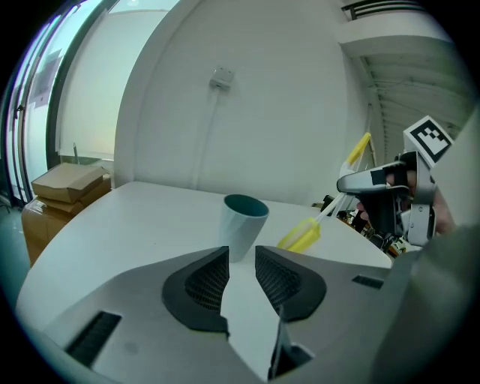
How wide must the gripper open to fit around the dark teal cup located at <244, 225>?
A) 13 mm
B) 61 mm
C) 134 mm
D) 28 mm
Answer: B)
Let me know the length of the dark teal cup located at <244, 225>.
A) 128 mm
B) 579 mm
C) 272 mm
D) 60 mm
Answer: A)
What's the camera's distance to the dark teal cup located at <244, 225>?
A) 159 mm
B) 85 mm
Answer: A)
